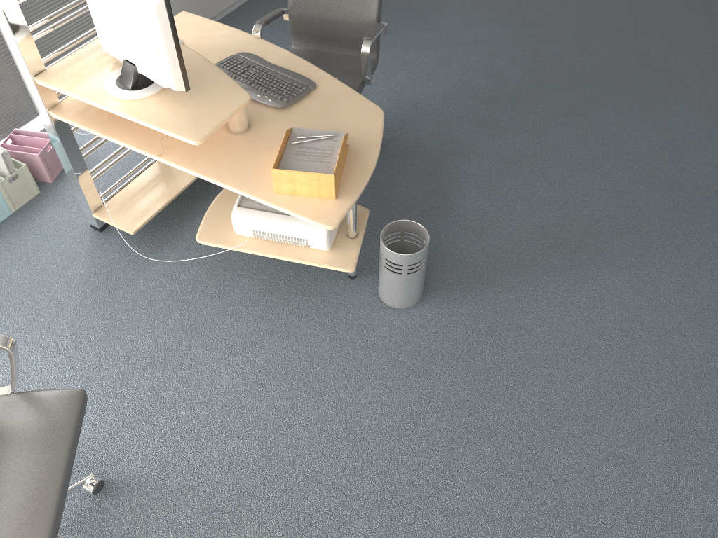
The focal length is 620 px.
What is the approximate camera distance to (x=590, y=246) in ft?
10.2

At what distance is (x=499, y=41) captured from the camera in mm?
4396

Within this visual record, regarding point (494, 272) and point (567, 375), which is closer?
point (567, 375)

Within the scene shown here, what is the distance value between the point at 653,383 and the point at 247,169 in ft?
6.15

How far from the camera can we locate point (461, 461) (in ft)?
7.77

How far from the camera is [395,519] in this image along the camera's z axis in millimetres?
2226

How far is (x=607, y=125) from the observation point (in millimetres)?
3756

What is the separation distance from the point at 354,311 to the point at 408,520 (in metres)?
0.95

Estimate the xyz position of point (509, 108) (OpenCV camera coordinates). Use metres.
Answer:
(0.94, -1.00, 3.87)

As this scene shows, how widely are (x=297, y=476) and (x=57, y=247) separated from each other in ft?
5.64

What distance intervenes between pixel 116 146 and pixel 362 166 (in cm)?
191

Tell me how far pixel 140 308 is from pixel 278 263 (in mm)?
667

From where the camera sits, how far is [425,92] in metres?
3.98

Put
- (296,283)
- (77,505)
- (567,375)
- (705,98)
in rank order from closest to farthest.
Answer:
(77,505), (567,375), (296,283), (705,98)

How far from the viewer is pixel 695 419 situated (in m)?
2.49

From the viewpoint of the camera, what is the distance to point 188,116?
2312mm

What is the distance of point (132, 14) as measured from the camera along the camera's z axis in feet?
7.14

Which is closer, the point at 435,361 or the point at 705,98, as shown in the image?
the point at 435,361

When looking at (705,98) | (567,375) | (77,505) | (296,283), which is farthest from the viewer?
(705,98)

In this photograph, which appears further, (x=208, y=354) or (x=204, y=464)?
(x=208, y=354)

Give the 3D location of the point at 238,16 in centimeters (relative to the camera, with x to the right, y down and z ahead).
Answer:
(-89, -188, 462)

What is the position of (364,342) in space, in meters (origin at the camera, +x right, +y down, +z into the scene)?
(0.03, 0.32, 2.72)

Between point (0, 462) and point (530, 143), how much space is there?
304 cm
